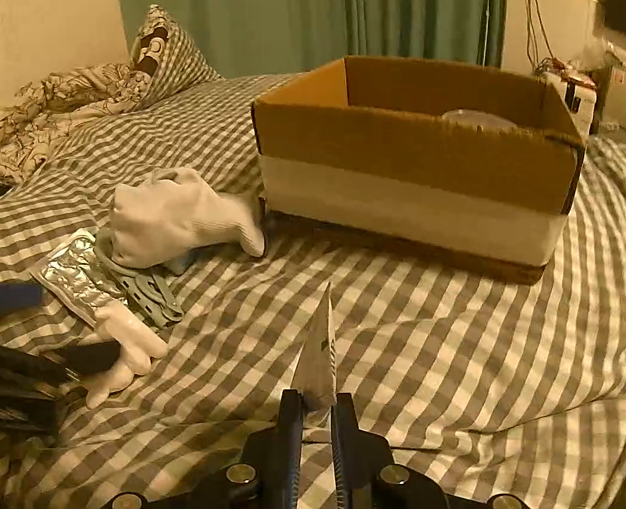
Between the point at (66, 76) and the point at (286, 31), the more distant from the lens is the point at (286, 31).
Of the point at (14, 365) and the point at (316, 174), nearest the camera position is the point at (14, 365).
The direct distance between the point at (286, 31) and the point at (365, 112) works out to 155.0 centimeters.
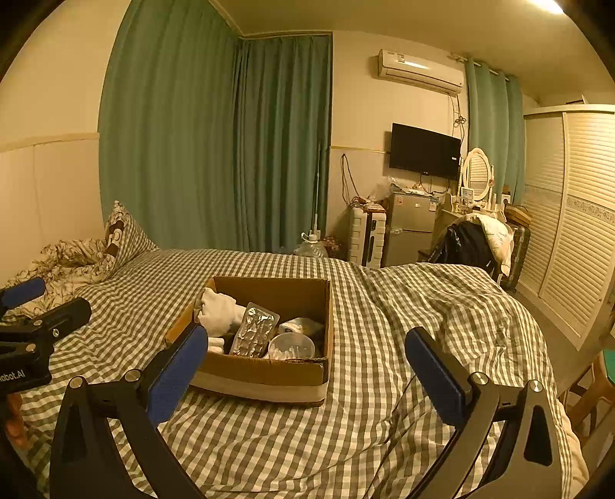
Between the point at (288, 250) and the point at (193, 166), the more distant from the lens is the point at (288, 250).
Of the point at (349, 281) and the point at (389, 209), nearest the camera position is the point at (349, 281).
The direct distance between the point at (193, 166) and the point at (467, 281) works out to 167.2 centimeters.
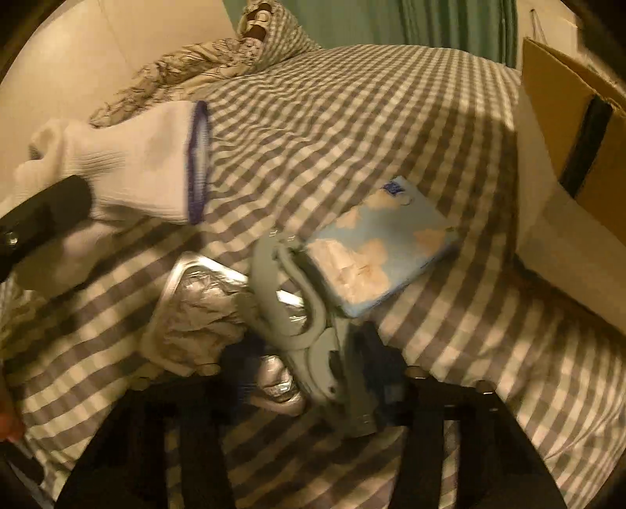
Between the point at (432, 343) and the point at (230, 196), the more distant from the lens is the point at (230, 196).
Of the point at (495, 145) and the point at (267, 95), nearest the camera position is the point at (495, 145).
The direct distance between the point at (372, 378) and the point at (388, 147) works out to 13.3 centimeters.
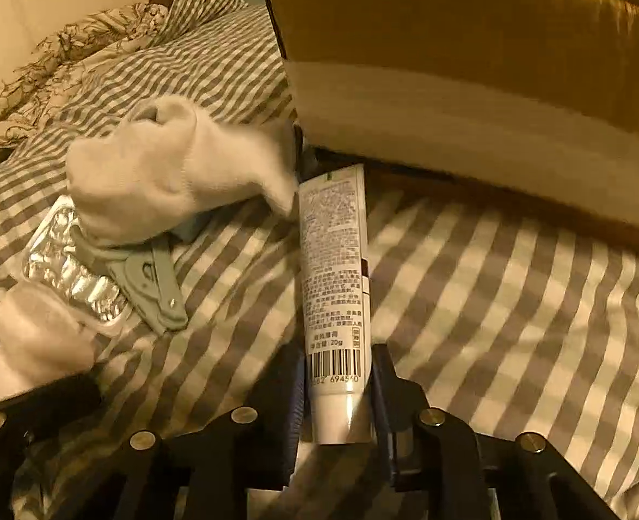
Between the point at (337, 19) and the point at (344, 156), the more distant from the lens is the point at (344, 156).
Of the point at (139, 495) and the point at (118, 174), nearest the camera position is the point at (139, 495).
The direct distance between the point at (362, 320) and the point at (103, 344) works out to 14.1 centimeters.
